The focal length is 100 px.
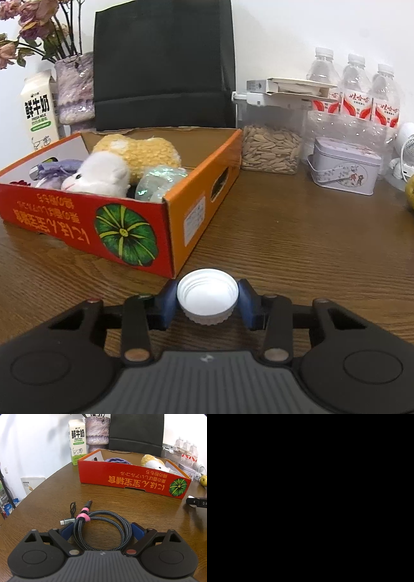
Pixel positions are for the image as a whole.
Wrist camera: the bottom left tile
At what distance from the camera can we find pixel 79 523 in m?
0.14

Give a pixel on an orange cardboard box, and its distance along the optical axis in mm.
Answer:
[130, 479], 238 mm

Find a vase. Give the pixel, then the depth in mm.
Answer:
(96, 432), 366 mm

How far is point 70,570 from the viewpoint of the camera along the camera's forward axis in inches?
1.57

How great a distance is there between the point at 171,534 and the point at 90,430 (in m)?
0.47

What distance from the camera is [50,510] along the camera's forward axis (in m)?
0.19

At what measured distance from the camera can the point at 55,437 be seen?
0.51 metres

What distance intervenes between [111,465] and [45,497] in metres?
0.19

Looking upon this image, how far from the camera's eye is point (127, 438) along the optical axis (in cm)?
37.4

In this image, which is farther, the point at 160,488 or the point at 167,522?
the point at 160,488

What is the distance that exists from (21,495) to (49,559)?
1.36 meters

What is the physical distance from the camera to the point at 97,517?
17.1cm

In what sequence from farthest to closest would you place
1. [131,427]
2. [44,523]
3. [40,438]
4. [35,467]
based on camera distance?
[35,467] → [40,438] → [131,427] → [44,523]

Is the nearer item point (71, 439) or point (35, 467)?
point (71, 439)

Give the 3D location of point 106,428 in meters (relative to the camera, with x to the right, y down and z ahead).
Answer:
(0.016, -0.325, 0.371)

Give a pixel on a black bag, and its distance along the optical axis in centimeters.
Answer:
(136, 432), 34.8 centimeters

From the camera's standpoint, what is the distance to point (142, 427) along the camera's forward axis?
0.33 m

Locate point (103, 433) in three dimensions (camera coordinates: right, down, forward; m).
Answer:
(0.001, -0.295, 0.375)

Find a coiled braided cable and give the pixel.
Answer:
(102, 529)

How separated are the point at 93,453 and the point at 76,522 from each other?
0.937 feet

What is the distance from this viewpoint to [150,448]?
37.1 centimetres

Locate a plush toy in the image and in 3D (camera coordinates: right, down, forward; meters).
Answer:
(154,463), at (0.144, -0.097, 0.236)

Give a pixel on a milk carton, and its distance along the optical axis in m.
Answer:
(77,446), 0.390 m
